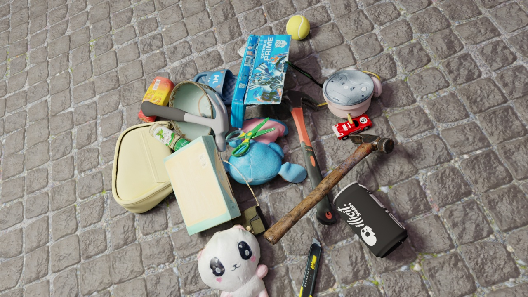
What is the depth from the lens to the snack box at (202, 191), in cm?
86.0
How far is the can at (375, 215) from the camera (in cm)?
77.4
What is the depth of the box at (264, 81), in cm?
92.8
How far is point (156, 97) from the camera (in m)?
1.051
